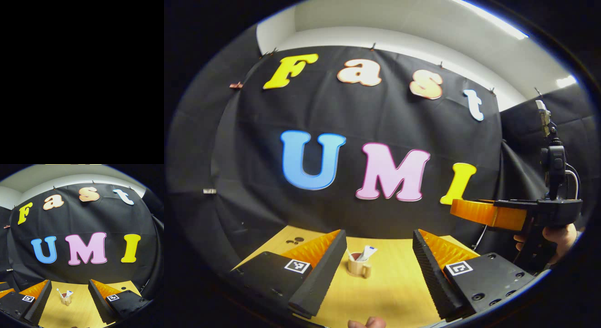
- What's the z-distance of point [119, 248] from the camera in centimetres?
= 61.0
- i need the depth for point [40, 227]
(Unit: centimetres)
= 66.8
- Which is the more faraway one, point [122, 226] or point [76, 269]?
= point [76, 269]
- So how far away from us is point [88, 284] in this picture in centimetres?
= 74.2
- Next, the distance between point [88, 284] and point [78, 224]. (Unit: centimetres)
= 73.1
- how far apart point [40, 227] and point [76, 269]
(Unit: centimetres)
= 63.0
